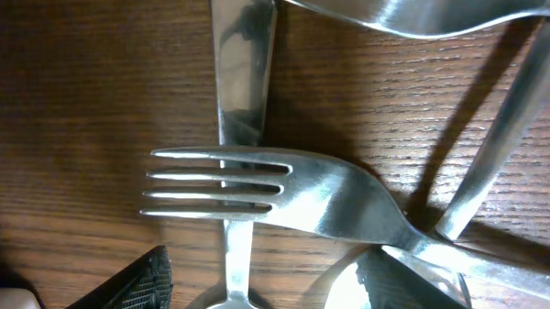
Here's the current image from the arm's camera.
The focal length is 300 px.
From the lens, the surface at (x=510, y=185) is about 8 centimeters away.
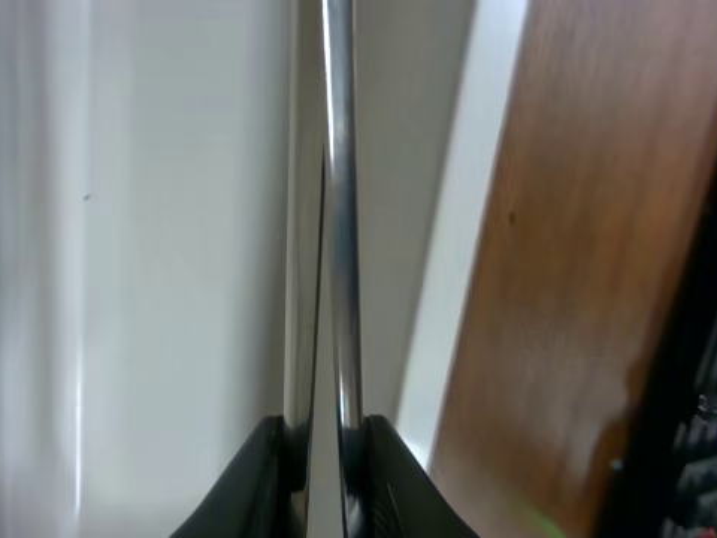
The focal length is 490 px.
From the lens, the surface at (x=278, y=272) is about 16 centimeters away.
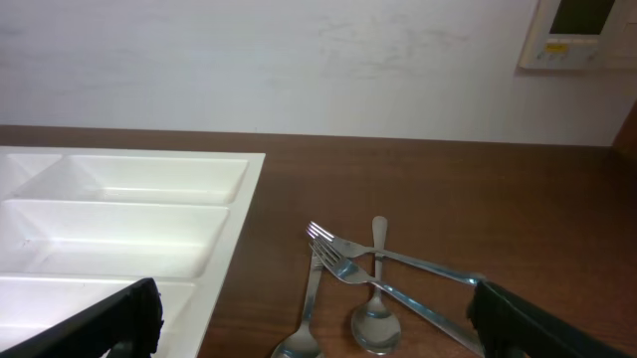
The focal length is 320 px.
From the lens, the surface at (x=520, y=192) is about 46 centimeters away.
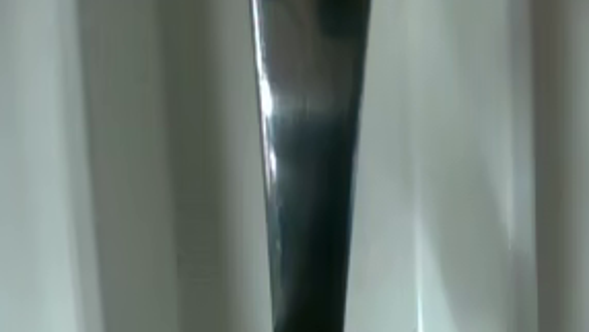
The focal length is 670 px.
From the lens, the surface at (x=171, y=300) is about 20 centimeters away.
